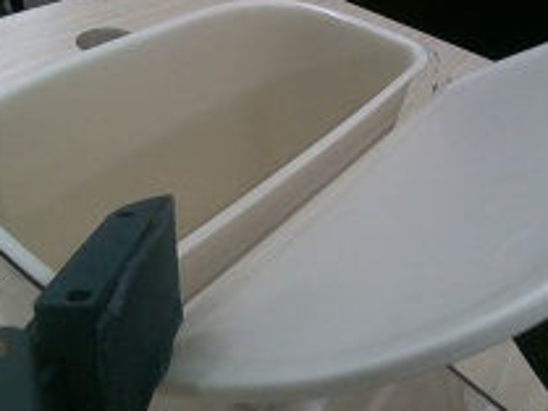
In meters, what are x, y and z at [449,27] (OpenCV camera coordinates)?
(0.286, -0.290, 0.916)

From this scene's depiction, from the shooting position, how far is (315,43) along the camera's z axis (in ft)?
0.719

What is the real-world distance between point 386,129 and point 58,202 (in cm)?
10.9

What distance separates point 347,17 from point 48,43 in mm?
312

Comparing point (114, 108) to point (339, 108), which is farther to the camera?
point (339, 108)

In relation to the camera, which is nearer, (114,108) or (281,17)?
(114,108)

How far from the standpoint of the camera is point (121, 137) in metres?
0.190

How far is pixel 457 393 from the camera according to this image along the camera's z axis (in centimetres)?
25.7

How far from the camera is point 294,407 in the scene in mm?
243

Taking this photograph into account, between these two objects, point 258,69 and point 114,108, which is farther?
point 258,69

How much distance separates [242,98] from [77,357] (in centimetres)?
17.0

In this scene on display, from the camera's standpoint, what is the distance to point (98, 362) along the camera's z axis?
0.227ft

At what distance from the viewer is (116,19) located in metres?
0.490

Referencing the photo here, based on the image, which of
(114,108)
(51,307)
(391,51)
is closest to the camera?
(51,307)

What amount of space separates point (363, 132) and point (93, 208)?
0.092 metres

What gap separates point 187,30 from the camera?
19.6cm

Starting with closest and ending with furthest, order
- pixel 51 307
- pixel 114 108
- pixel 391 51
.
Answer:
1. pixel 51 307
2. pixel 114 108
3. pixel 391 51

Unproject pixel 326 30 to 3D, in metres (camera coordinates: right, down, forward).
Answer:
(0.020, -0.067, 0.216)

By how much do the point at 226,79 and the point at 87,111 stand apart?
0.201 feet

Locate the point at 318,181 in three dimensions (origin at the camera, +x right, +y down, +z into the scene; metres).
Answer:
(0.013, -0.007, 0.160)

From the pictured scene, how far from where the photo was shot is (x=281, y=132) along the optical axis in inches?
9.42

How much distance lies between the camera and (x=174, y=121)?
20.6 centimetres
